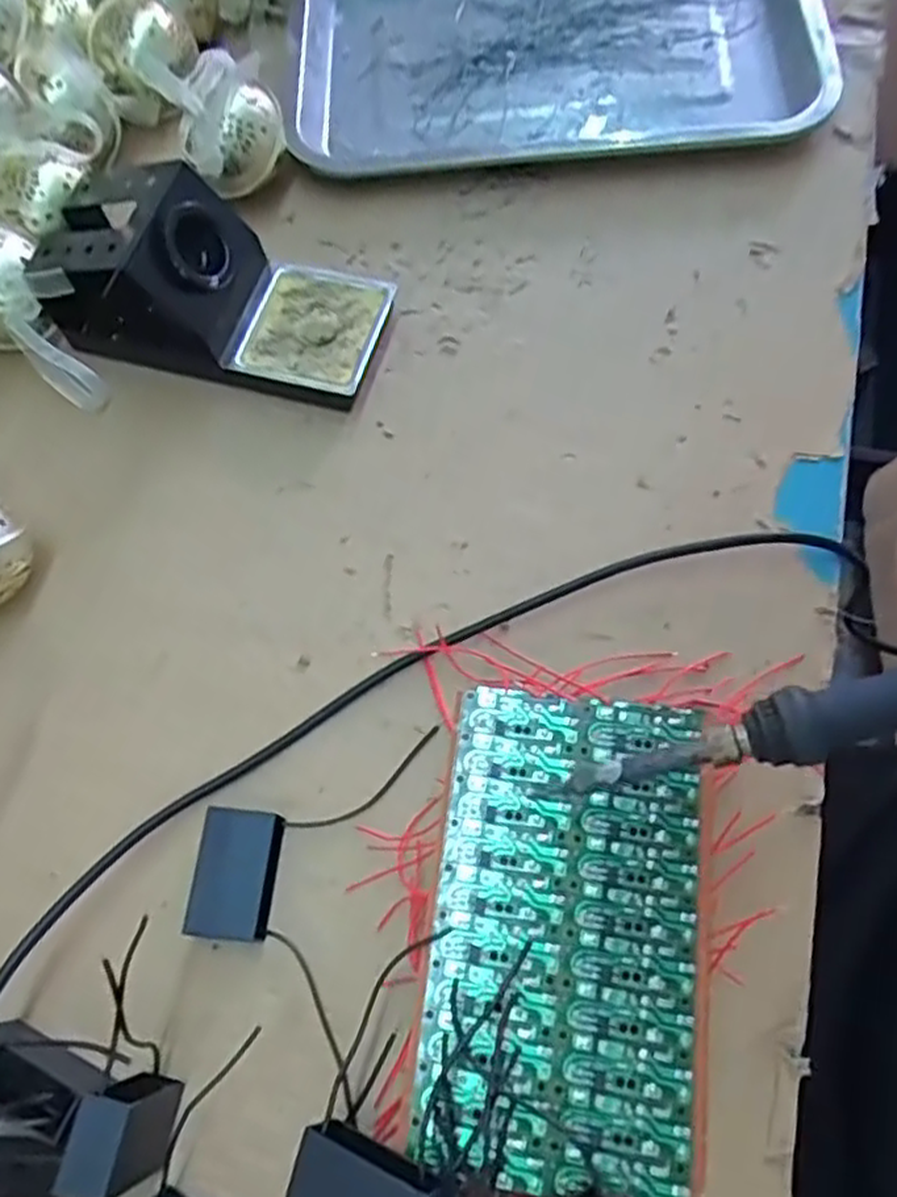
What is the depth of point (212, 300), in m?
0.367
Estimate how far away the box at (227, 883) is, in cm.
32.8
